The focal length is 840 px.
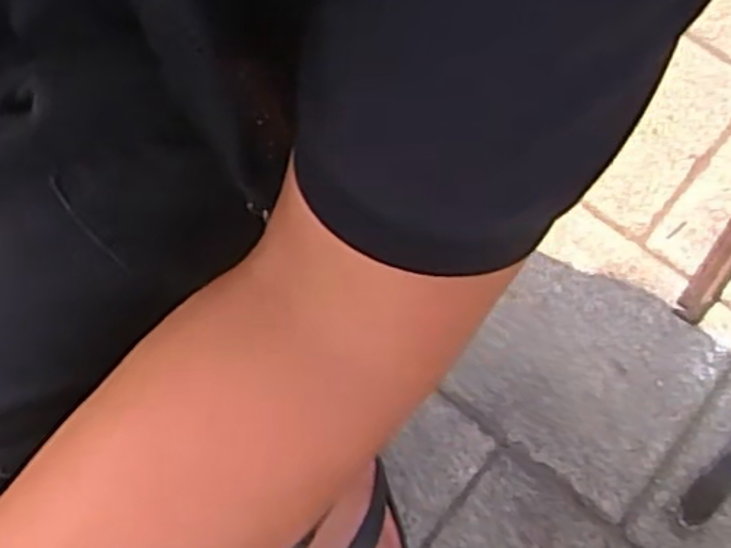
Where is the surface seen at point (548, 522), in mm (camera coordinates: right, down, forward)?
(161, 222, 764)

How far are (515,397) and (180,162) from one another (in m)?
0.54

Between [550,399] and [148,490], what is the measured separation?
1.998 ft

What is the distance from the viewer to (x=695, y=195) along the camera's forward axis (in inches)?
35.75

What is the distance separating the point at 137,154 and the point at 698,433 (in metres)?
0.66

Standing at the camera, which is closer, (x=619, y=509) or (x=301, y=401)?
(x=301, y=401)

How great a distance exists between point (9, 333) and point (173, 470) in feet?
0.33

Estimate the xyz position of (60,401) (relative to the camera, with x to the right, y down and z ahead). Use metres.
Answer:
(-0.116, 0.048, 0.308)

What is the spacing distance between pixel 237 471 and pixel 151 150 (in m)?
0.15

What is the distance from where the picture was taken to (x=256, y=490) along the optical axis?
252 millimetres

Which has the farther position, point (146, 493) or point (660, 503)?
point (660, 503)

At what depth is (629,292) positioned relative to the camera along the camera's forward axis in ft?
2.80

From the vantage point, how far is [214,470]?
0.26 m

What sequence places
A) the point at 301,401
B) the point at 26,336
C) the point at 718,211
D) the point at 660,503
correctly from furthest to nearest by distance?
the point at 718,211
the point at 660,503
the point at 26,336
the point at 301,401

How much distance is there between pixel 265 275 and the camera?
0.900 feet

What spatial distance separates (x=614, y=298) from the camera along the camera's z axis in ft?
2.79

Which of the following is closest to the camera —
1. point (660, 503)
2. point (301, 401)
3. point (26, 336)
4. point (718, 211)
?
point (301, 401)

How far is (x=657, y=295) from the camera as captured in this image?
0.87 m

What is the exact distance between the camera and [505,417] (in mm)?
803

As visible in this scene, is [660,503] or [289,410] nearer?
[289,410]

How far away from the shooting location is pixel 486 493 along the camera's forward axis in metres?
0.77

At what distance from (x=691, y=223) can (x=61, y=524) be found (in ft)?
2.53

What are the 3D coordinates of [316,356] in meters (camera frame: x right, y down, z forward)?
(-0.015, 0.025, 0.252)
